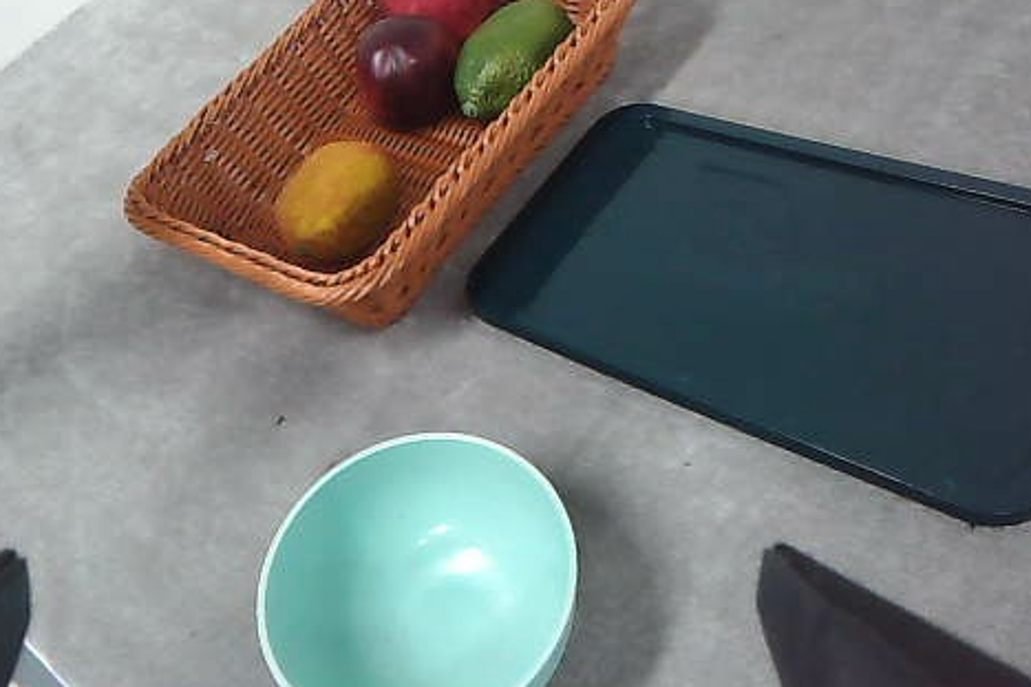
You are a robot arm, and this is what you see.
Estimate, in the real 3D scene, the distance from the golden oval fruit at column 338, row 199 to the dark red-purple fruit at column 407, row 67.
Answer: 3.8 inches
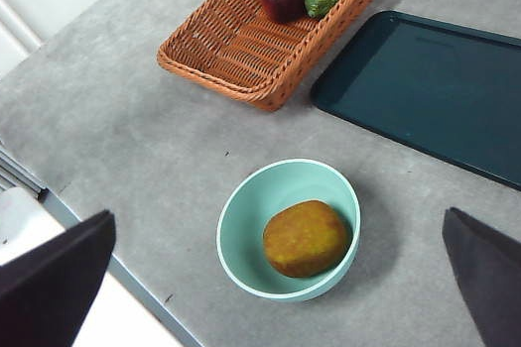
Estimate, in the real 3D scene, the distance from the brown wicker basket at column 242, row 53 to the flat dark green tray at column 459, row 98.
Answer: 10.9 inches
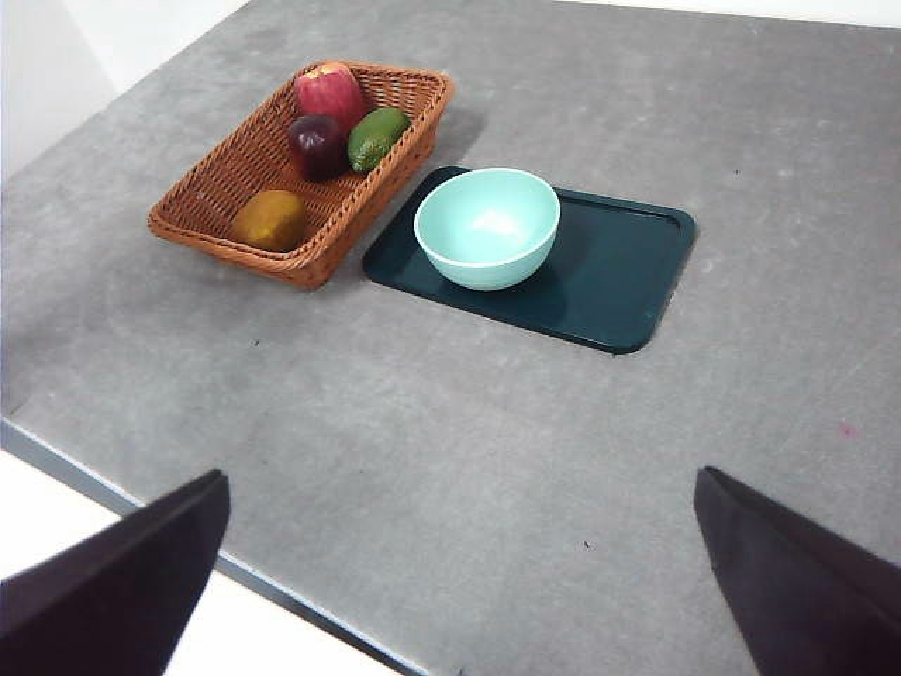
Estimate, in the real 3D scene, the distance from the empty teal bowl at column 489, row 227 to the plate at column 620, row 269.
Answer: 4.8 inches
